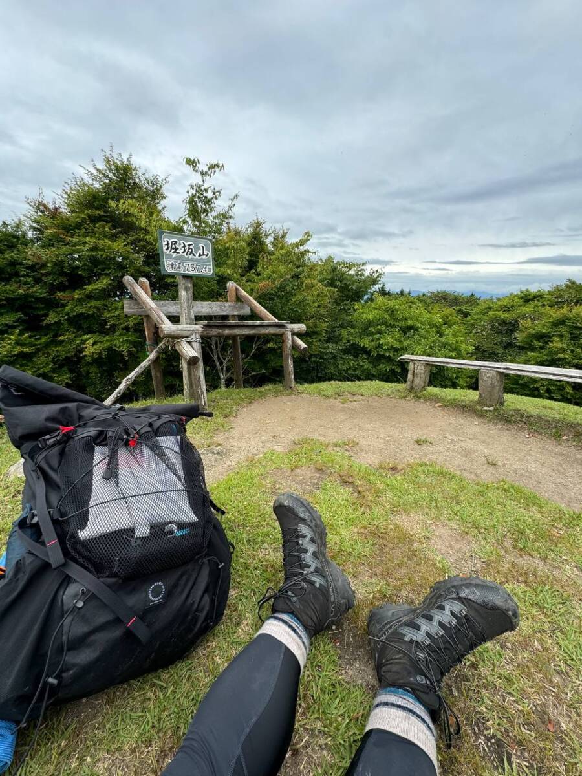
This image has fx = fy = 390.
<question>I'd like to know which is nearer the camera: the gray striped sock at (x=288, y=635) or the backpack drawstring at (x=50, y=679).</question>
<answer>It looks like the backpack drawstring is nearer.</answer>
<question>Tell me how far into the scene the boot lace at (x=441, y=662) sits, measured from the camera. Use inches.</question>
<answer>It's about 24.3 in away.</answer>
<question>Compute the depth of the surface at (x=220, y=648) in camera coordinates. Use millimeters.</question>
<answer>That's 701 mm.</answer>
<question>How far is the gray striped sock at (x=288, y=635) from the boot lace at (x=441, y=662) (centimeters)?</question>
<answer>I get 24.4 cm.</answer>
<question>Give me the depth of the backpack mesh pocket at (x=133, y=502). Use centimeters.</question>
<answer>Depth: 62.2 cm.</answer>
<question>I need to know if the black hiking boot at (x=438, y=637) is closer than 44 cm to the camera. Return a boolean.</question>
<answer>false</answer>
